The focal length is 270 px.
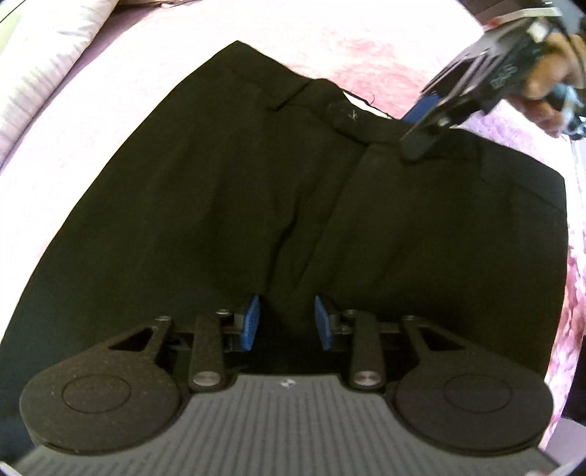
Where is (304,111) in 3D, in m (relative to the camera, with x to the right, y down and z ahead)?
(0.012, -0.098, 0.192)

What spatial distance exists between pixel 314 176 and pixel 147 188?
0.398 ft

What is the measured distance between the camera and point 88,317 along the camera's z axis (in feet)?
0.50

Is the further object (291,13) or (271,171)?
(291,13)

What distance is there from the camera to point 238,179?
17.8cm

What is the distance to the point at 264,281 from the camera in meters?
0.16

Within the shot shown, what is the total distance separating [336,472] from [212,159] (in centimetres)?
18.7

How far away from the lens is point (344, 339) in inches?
3.77

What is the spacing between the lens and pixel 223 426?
0.04m

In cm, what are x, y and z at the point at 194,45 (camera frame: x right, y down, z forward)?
(-11.0, -22.6, 24.6)

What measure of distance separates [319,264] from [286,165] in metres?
0.07

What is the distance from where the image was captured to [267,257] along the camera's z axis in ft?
0.54

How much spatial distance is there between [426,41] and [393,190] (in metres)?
0.35

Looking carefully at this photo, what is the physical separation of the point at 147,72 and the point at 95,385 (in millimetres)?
306

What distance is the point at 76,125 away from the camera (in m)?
0.21

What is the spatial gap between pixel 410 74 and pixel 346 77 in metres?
0.10

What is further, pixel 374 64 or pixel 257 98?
pixel 374 64

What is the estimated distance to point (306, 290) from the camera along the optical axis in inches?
6.17

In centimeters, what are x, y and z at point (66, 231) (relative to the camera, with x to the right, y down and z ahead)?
(-18.4, -0.7, 17.1)

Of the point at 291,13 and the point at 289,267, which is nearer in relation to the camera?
the point at 289,267

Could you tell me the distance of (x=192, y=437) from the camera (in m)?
0.04
